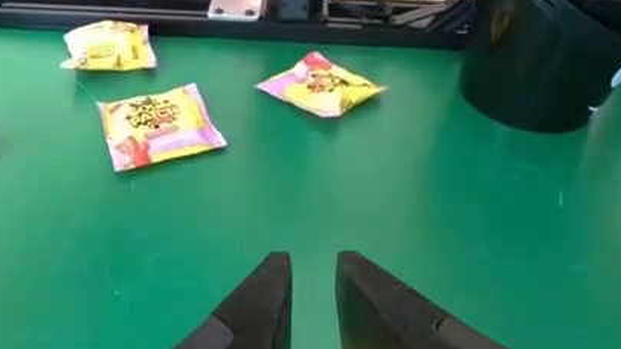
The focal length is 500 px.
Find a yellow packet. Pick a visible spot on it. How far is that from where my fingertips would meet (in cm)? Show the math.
Where the fingertips would meet: at (319, 277), depth ~ 11.0 cm
Yellow packet: at (109, 46), depth ~ 43.3 cm
Ahead = object depth - fingertip depth = 43.3 - 11.0 = 32.3 cm
Right of the fingertips ~ -15.5 cm
Down from the fingertips ~ -14.6 cm
Straight-line distance = sqrt(ahead**2 + right**2 + down**2) = sqrt(32.3**2 + (-15.5)**2 + (-14.6)**2) = 38.7 cm
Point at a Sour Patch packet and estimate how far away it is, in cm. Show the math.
Pixel: (159, 130)
Edge pixels: (105, 138), (206, 114)
Apparent size = sqrt((206 - 105)**2 + (138 - 114)**2) = 104 px
Physical size ~ 7.7 cm
Depth = focal length * physical size / apparent size = 500 * 7.7 / 104 = 37.0 cm
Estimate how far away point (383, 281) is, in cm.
8.9
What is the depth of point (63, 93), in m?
0.41
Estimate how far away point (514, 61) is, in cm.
35.7
